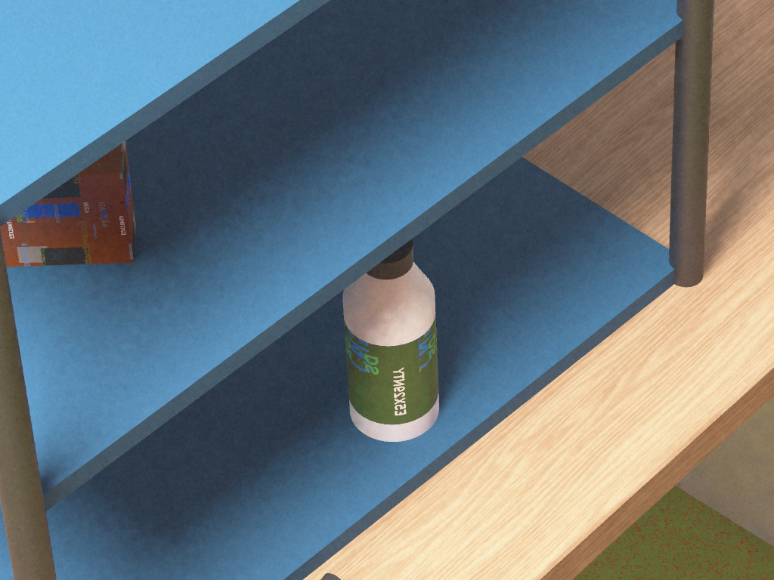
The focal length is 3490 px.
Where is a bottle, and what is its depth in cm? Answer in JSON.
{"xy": [391, 350], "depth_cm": 198.1}
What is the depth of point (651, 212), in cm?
218.2
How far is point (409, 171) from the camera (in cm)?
190.5
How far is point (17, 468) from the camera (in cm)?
170.5
